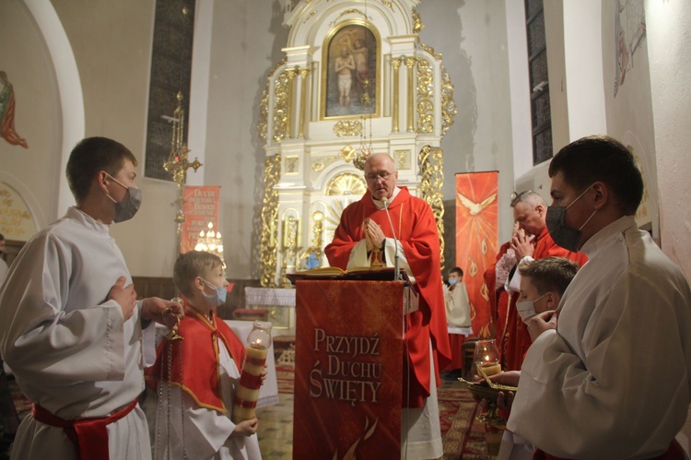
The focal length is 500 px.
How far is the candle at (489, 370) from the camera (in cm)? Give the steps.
Edges: (479, 367), (501, 367)
Real span ~ 9.4 cm
Apparent span = 501 - 479 = 22 px
Distance from the camera = focal length * real span / apparent span = 500 * 9.4 / 22 = 213.6 cm
